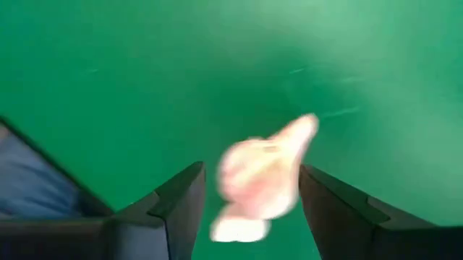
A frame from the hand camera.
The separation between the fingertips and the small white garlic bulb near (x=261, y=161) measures 6 millimeters.
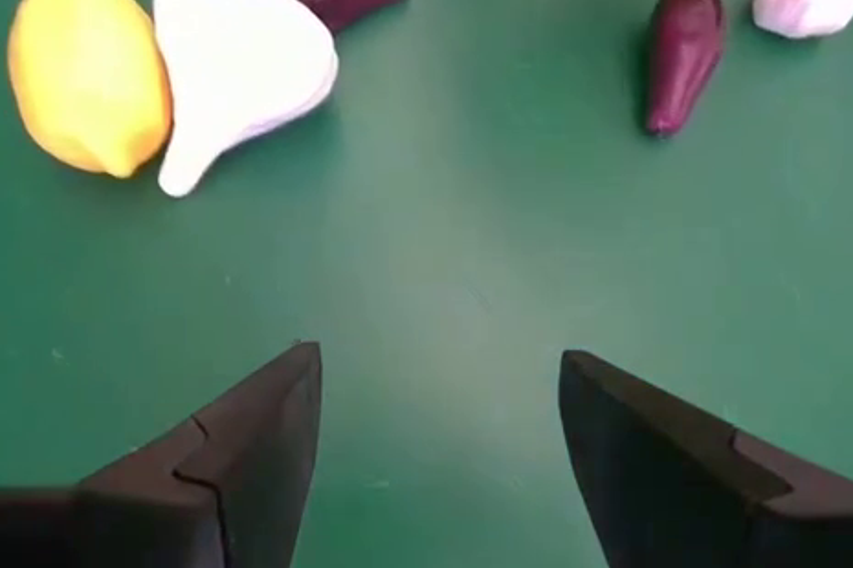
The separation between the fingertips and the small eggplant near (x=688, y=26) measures 174 millimeters.
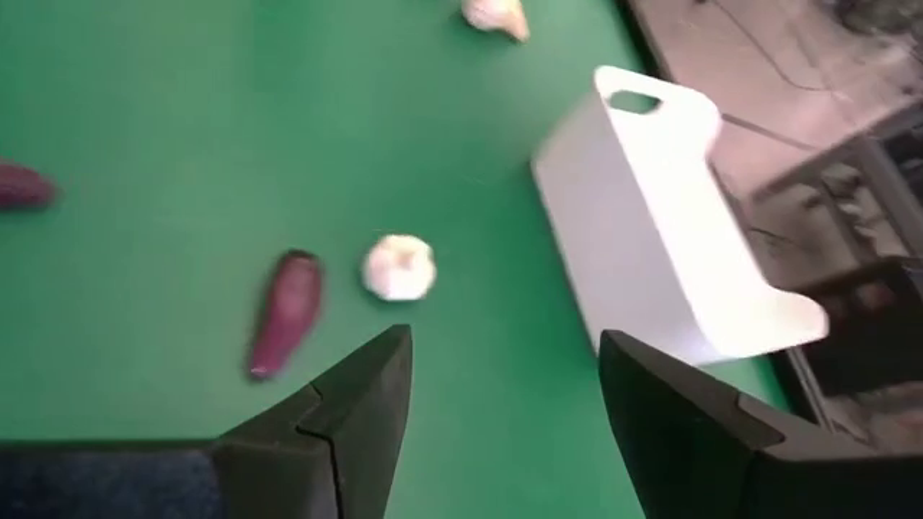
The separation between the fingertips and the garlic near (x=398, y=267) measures 127 millimeters.
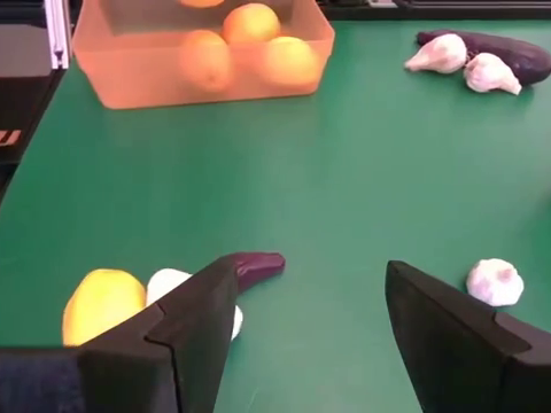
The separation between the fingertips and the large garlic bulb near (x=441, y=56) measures 420 millimeters.
